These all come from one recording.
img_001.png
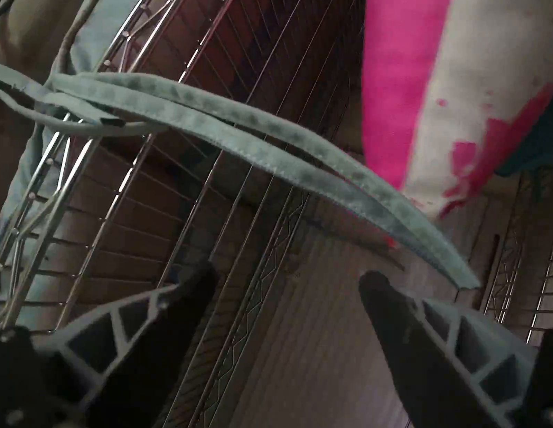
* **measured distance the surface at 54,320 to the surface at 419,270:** 62.0 centimetres
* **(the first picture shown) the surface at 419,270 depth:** 65.4 centimetres
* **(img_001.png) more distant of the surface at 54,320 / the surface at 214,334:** The surface at 214,334
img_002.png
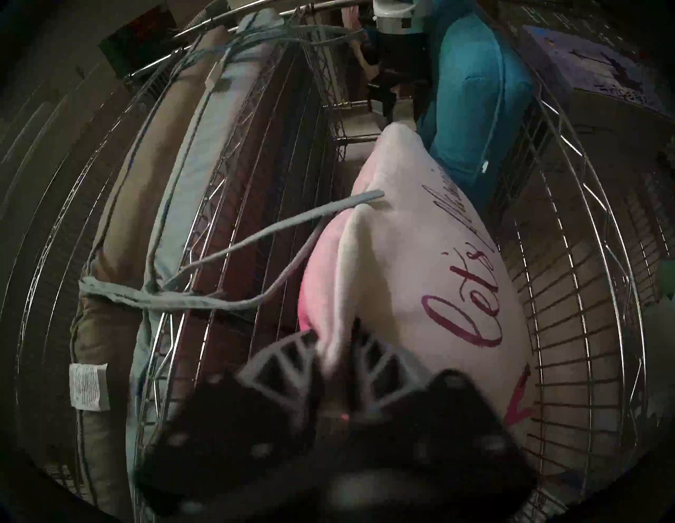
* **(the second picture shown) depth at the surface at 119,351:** 27.4 centimetres
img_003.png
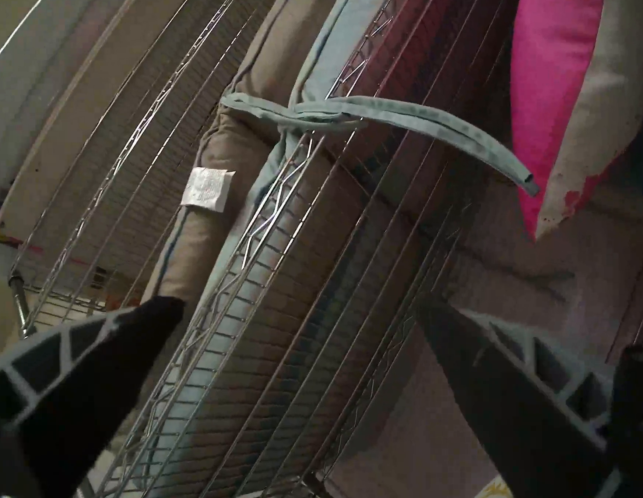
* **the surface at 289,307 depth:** 42.6 centimetres
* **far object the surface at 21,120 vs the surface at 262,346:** The surface at 21,120
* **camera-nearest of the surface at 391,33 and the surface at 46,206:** The surface at 391,33
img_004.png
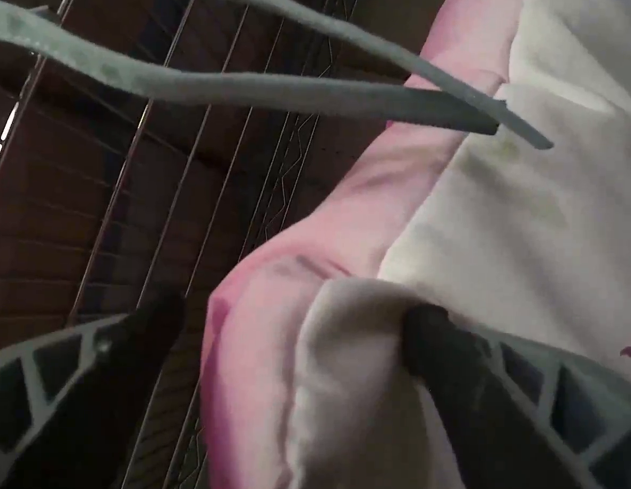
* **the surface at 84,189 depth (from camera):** 27.7 centimetres
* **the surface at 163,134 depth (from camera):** 33.6 centimetres
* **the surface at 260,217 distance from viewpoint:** 56.9 centimetres
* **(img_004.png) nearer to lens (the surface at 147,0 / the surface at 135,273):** The surface at 147,0
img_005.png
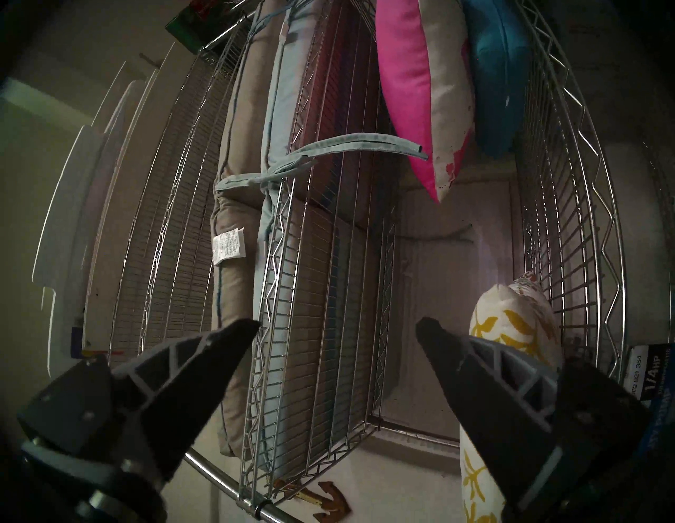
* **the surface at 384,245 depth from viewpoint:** 73.0 centimetres
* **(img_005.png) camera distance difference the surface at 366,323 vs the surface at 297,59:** 17.7 centimetres
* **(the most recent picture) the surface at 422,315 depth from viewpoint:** 80.8 centimetres
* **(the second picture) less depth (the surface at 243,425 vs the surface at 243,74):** The surface at 243,425
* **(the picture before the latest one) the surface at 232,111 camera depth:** 42.4 centimetres
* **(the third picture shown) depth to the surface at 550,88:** 33.5 centimetres
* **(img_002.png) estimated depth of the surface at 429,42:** 31.9 centimetres
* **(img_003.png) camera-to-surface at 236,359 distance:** 39.0 centimetres
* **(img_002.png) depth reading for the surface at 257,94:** 35.2 centimetres
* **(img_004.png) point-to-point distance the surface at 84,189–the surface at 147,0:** 11.2 centimetres
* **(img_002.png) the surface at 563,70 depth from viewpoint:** 26.6 centimetres
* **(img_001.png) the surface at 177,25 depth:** 20.1 centimetres
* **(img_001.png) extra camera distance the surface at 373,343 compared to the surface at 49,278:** 46.5 centimetres
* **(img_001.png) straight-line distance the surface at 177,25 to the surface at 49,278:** 17.4 centimetres
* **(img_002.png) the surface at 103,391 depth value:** 22.0 centimetres
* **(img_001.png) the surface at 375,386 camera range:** 64.4 centimetres
